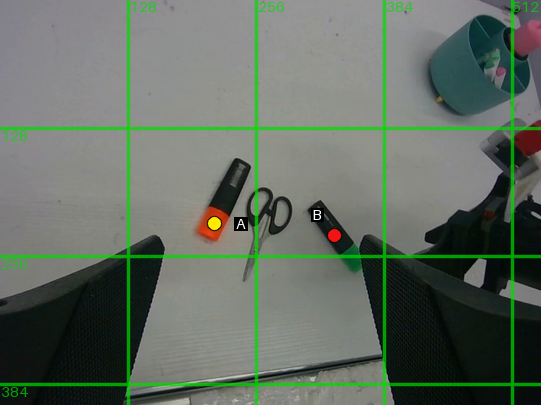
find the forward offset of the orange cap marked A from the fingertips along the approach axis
~0.151 m
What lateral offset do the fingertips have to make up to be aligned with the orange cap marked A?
left 0.060 m
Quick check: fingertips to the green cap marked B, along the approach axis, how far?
~0.175 m
